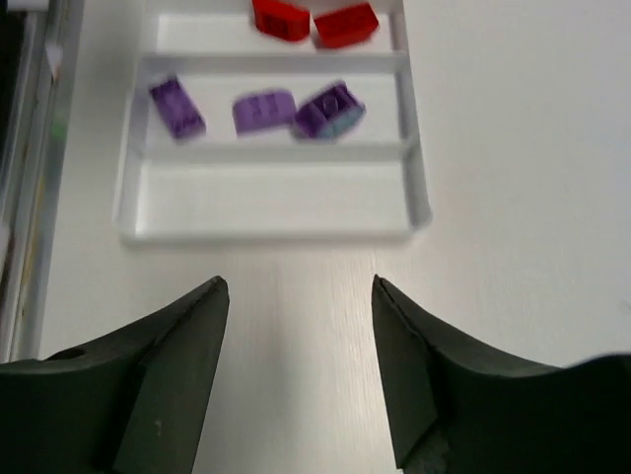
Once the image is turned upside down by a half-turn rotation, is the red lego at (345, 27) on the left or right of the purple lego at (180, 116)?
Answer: left
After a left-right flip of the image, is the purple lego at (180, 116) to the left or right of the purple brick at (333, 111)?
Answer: right
